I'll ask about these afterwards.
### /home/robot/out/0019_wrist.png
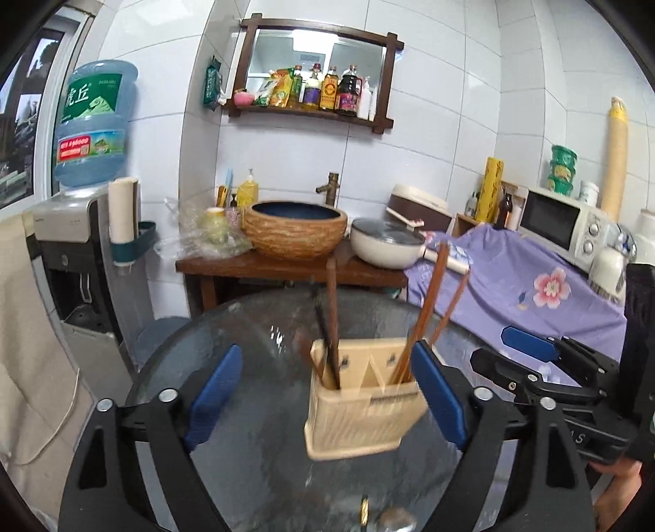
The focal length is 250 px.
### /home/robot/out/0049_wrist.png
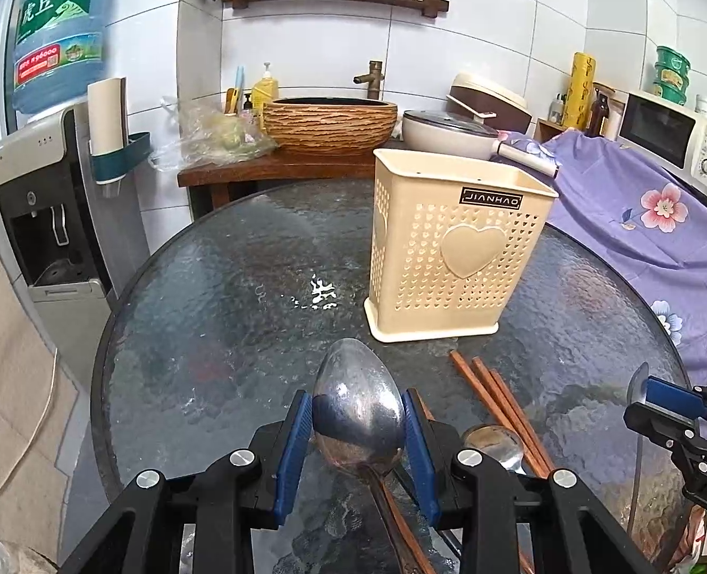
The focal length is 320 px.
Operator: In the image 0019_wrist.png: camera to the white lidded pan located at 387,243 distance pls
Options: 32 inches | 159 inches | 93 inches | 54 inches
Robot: 32 inches
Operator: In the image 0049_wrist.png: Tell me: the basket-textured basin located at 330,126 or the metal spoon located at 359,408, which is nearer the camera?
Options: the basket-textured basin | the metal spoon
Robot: the metal spoon
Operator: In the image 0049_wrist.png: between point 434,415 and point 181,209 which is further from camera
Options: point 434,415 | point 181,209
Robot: point 181,209
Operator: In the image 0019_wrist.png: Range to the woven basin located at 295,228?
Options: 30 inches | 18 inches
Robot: 30 inches
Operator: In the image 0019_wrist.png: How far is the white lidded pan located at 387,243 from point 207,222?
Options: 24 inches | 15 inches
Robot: 24 inches
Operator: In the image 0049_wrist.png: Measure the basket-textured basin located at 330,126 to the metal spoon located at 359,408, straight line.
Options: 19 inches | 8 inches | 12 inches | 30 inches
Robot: 30 inches
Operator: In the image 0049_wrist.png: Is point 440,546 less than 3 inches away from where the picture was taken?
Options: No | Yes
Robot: No
